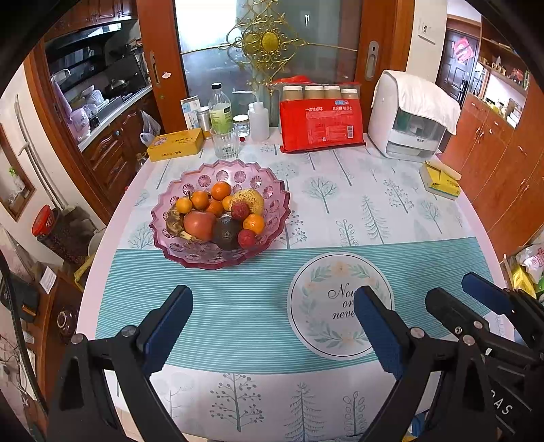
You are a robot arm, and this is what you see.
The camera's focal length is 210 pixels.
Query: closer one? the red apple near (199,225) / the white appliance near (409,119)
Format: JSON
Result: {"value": "red apple"}
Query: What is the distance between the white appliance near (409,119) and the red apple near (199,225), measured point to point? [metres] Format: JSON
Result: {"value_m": 0.657}
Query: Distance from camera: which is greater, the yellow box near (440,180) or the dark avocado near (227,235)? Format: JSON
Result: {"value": "yellow box"}
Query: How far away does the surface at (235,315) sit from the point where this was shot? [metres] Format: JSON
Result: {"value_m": 0.332}
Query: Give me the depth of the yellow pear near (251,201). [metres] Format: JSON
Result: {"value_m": 0.392}
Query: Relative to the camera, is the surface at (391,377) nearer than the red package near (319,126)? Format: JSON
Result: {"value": true}
